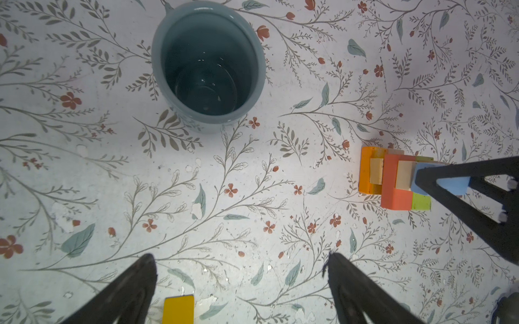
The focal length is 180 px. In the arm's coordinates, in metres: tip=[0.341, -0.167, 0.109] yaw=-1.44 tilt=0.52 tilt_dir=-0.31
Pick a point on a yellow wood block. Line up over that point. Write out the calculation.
Yellow wood block: at (375, 162)
Going straight down, the gripper lands at: (218, 209)
Gap right in the picture: about 0.192 m
Gap up in the picture: about 0.047 m
Picture right, in the arm's axes = (cos(yaw), sin(yaw)) = (cos(-1.44), sin(-1.44)) = (0.130, -0.991)
Picture up, in the arm's axes = (-sin(yaw), cos(yaw)) = (0.991, 0.130)
Move = gap right * picture right + gap up * picture up = 0.192 * (0.130, -0.991) + 0.047 * (0.991, 0.130) = (0.072, -0.184) m
Goal = tip + move = (0.341, -0.167) + (0.072, -0.184) = (0.413, -0.351) m
Distance to move = sqrt(0.072^2 + (-0.184)^2) = 0.198 m
Already lined up (within 0.02 m)? 0.198 >= 0.02, so no
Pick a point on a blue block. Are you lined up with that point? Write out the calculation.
Blue block: at (456, 185)
Going straight down, the gripper lands at: (218, 209)
Gap right in the picture: about 0.193 m
Gap up in the picture: about 0.030 m
Picture right, in the arm's axes = (cos(yaw), sin(yaw)) = (cos(-1.44), sin(-1.44)) = (0.130, -0.991)
Picture up, in the arm's axes = (-sin(yaw), cos(yaw)) = (0.991, 0.130)
Move = gap right * picture right + gap up * picture up = 0.193 * (0.130, -0.991) + 0.030 * (0.991, 0.130) = (0.055, -0.187) m
Goal = tip + move = (0.341, -0.167) + (0.055, -0.187) = (0.396, -0.354) m
Distance to move = sqrt(0.055^2 + (-0.187)^2) = 0.195 m
Lined up (within 0.02 m)? 0.195 >= 0.02, so no
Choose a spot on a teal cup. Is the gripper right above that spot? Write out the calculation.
Teal cup: at (208, 56)
Going straight down, the gripper lands at: (218, 209)
Gap right in the picture: about -0.012 m
Gap up in the picture: about 0.143 m
Picture right, in the arm's axes = (cos(yaw), sin(yaw)) = (cos(-1.44), sin(-1.44)) = (0.130, -0.991)
Picture up, in the arm's axes = (-sin(yaw), cos(yaw)) = (0.991, 0.130)
Move = gap right * picture right + gap up * picture up = -0.012 * (0.130, -0.991) + 0.143 * (0.991, 0.130) = (0.140, 0.030) m
Goal = tip + move = (0.341, -0.167) + (0.140, 0.030) = (0.481, -0.137) m
Distance to move = sqrt(0.140^2 + 0.030^2) = 0.143 m
Lined up (within 0.02 m)? 0.143 >= 0.02, so no
